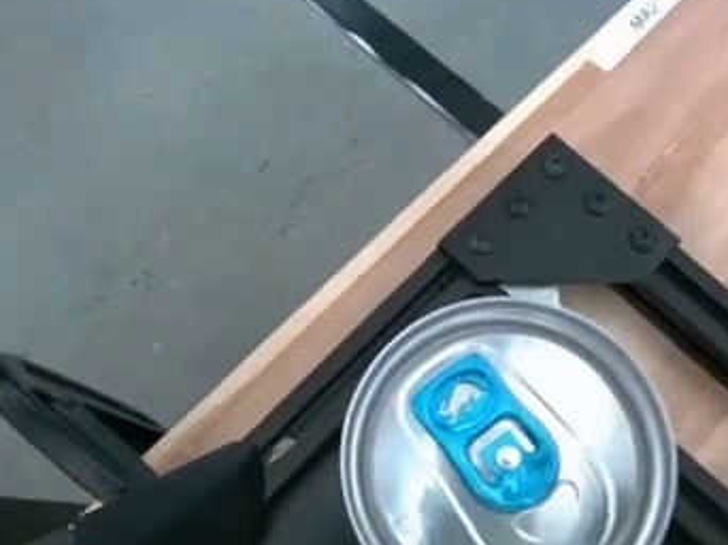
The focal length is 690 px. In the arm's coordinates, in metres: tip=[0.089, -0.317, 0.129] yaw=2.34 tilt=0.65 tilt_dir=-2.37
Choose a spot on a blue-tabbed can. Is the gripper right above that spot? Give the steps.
Blue-tabbed can: at (507, 460)
Where the gripper would land: (501, 469)
Error right in the image ≈ 0.000 m
Error up in the image ≈ 0.001 m
Image right, in the arm's axes = (cos(yaw), sin(yaw)) = (cos(2.34), sin(2.34)) = (-0.696, 0.718)
Image up, in the arm's axes = (-sin(yaw), cos(yaw)) = (-0.718, -0.696)
Move = error right · image right + error up · image up = 0.000 · (-0.696, 0.718) + 0.001 · (-0.718, -0.696) = (-0.001, -0.001) m
New position = tip + move = (0.089, -0.317) + (-0.001, -0.001) = (0.088, -0.318) m
Length of the move = √((-0.001)² + (-0.001)²) = 0.001 m
Lined up (within 0.02 m)? 0.001 < 0.02, so yes
